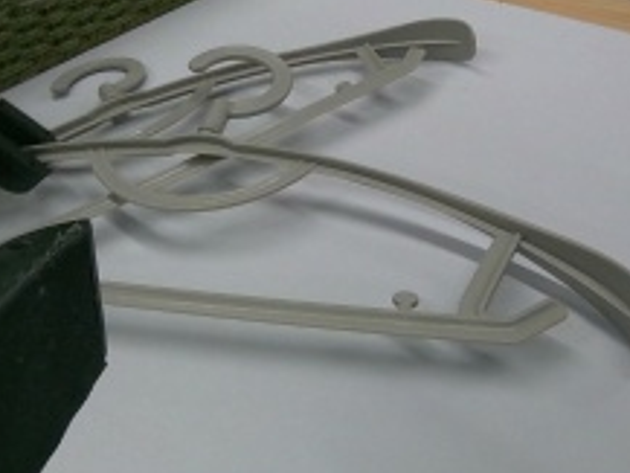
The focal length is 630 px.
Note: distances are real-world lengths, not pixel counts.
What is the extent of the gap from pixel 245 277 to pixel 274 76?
0.515ft

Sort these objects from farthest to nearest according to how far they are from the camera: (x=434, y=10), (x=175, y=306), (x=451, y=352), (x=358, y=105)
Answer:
(x=434, y=10), (x=358, y=105), (x=175, y=306), (x=451, y=352)

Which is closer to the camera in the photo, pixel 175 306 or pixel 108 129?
pixel 175 306

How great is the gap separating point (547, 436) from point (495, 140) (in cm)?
17.1

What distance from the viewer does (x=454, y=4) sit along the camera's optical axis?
46.0 centimetres

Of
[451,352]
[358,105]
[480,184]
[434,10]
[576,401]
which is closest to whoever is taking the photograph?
[576,401]

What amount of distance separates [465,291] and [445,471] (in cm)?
7.3

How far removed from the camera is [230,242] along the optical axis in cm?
30.7

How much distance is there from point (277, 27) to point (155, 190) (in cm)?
20.3

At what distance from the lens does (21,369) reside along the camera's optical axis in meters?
0.074

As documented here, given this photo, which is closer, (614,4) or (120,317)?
(120,317)

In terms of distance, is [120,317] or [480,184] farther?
[480,184]

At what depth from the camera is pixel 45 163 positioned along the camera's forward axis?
1.090ft

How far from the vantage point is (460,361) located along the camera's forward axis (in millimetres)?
244

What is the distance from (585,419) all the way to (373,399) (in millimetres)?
75

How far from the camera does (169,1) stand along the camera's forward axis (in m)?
0.507

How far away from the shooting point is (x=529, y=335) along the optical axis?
0.243 metres

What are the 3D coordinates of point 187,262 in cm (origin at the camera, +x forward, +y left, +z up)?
(30.1, 6.0, -1.2)

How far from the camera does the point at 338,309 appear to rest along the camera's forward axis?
25.8 centimetres

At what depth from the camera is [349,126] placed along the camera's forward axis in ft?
1.197

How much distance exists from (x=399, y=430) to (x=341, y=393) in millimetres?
26

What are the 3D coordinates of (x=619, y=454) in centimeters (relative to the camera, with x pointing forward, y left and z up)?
(21.0, -10.2, -7.3)

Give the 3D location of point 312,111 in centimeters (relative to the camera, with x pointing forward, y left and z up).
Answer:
(35.7, 0.2, 7.1)
